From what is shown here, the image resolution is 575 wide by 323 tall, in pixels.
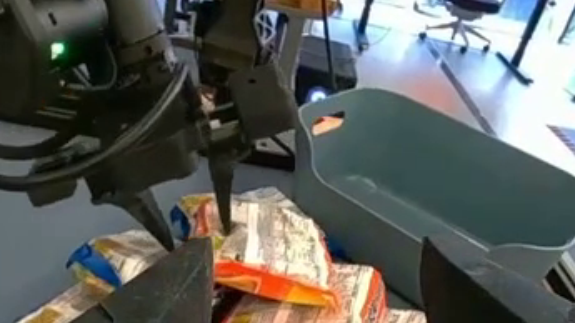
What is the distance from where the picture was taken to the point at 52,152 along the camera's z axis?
350mm

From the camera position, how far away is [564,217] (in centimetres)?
53.8

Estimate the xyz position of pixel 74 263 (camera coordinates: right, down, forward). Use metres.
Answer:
(-0.151, 0.072, 0.377)

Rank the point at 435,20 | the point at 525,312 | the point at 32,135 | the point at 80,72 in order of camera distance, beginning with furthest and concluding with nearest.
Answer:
the point at 435,20
the point at 32,135
the point at 80,72
the point at 525,312

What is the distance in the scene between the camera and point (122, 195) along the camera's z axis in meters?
0.353

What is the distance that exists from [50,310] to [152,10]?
20.4cm

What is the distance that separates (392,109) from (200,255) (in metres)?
0.580

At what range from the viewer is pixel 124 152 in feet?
0.943

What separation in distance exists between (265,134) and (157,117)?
3.37 inches

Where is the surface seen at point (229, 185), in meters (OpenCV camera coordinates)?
(-0.041, 0.017, 0.381)

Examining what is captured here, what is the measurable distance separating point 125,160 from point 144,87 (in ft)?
0.153

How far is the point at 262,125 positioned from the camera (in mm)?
353

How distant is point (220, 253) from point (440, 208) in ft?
1.141

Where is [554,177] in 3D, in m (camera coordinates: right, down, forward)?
(0.269, 0.016, 0.551)

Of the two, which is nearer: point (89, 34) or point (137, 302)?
point (137, 302)

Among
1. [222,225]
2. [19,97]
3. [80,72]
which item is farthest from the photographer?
[222,225]

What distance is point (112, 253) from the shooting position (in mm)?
383

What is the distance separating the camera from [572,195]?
535mm

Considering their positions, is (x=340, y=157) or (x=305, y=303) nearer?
(x=305, y=303)

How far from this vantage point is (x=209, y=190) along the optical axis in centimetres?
59.8

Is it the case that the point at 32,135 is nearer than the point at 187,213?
No

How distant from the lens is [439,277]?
0.315 feet
